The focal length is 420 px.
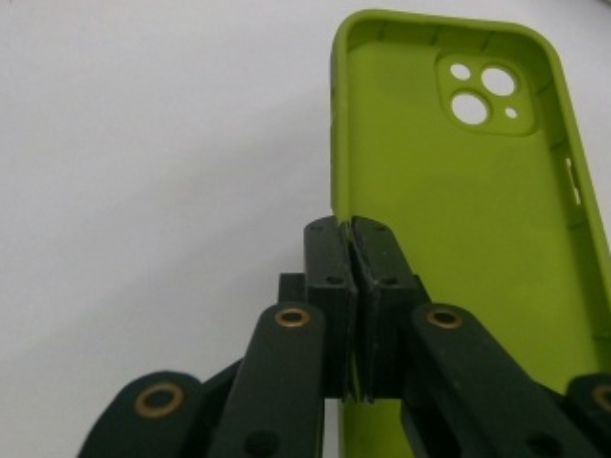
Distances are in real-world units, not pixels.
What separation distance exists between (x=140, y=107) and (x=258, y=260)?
4.98 inches

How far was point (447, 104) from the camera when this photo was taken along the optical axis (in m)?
0.125

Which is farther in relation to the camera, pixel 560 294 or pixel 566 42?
pixel 566 42

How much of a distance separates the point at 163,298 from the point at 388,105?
129 millimetres

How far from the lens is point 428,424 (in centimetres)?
6.6

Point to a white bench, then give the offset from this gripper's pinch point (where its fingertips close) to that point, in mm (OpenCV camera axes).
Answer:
(88, 172), offset (-125, -38, 107)

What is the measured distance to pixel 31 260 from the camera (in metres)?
0.193

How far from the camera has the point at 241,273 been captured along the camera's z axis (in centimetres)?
19.4

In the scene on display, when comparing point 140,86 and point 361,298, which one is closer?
point 361,298

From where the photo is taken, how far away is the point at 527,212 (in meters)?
0.110

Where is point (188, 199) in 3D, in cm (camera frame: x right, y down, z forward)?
(-6.1, -1.5, 21.4)

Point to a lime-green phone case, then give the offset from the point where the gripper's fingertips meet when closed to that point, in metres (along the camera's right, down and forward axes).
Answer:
(480, 220), offset (0.036, -0.010, -0.007)

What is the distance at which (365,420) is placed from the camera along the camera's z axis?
87mm

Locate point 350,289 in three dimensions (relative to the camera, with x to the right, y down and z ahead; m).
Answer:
(0.008, 0.011, 0.075)

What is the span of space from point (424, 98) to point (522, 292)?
2.44 inches

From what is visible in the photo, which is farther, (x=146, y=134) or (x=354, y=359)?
(x=146, y=134)

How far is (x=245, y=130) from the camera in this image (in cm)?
24.1

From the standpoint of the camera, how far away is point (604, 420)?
0.050 m

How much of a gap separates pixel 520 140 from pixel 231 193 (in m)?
0.140
